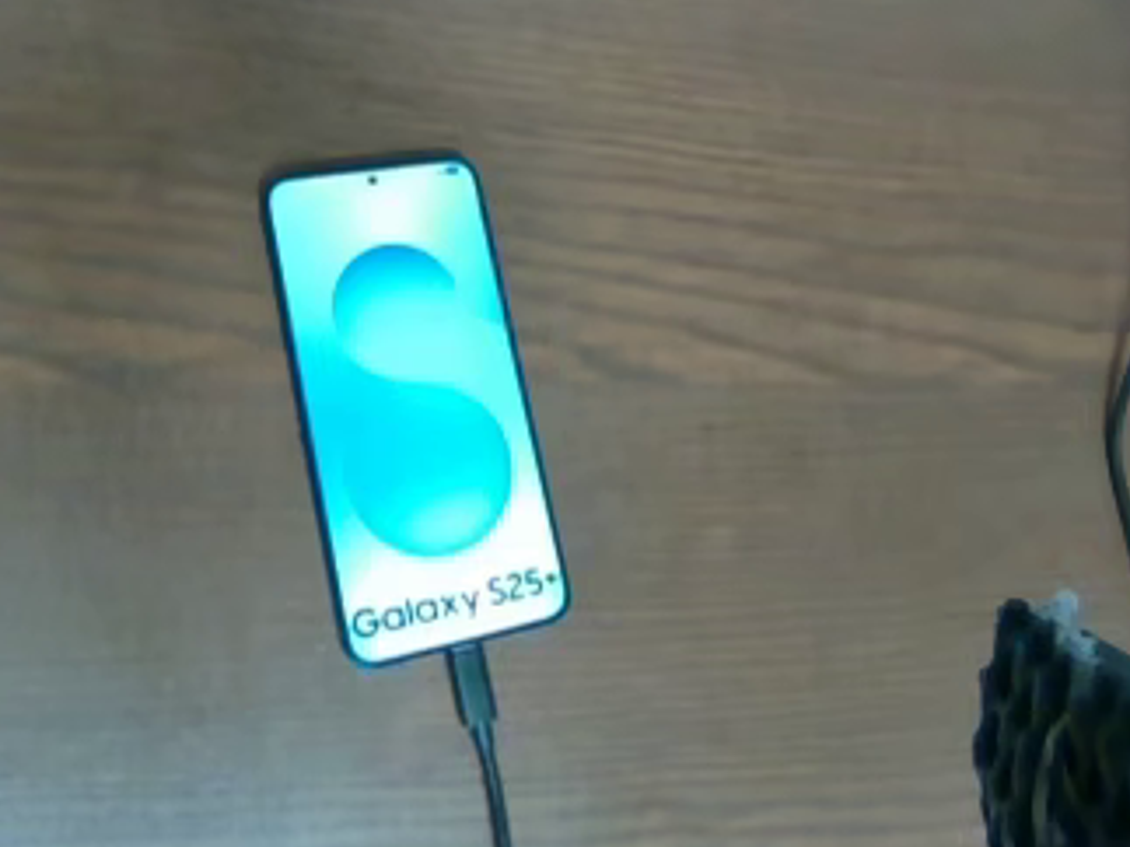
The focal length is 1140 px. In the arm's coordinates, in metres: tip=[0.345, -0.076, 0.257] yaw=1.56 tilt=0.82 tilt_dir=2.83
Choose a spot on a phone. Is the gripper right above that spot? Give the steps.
Phone: at (442, 551)
Where the gripper would land: (185, 653)
Offset right in the image ≈ 0.076 m
Offset up in the image ≈ 0.032 m
Image right, in the arm's axes = (cos(yaw), sin(yaw)) = (cos(1.56), sin(1.56)) = (0.011, 1.000)
Image up, in the arm's axes = (-sin(yaw), cos(yaw)) = (-1.000, 0.011)
Move = offset right × image right + offset up × image up = 0.076 × (0.011, 1.000) + 0.032 × (-1.000, 0.011) = (-0.031, 0.076) m
New position = tip + move = (0.345, -0.076) + (-0.031, 0.076) = (0.314, 0.000) m
Length of the move = √((-0.031)² + 0.076²) = 0.082 m
Lined up (within 0.02 m)? 0.082 ≥ 0.02, so no
